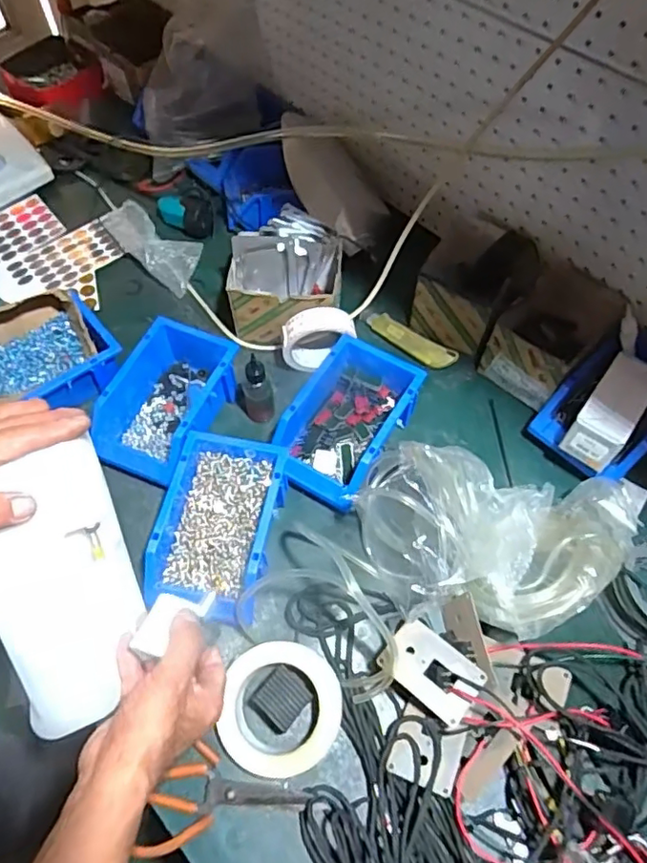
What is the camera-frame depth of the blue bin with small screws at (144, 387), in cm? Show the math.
Opposite edges: (212, 334), (115, 468)
Physical span parallel to the image plane ≈ 20.0 cm
Apparent span = √((212 - 115)² + (468 - 334)²) = 165 px
Focal length ≈ 570 px
Depth = focal length · physical span / apparent span = 570 · 20.0 / 165 = 69.1 cm
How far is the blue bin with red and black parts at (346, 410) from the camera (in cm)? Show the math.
Opposite edges: (388, 352), (298, 488)
Physical span parallel to the image plane ≈ 19.3 cm
Apparent span = √((388 - 298)² + (488 - 352)²) = 163 px
Depth = focal length · physical span / apparent span = 570 · 19.3 / 163 = 67.5 cm
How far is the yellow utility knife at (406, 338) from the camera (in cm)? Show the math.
Opposite edges: (366, 317), (453, 364)
Physical span parallel to the image plane ≈ 13.3 cm
Apparent span = √((453 - 366)² + (364 - 317)²) = 99 px
Depth = focal length · physical span / apparent span = 570 · 13.3 / 99 = 76.6 cm
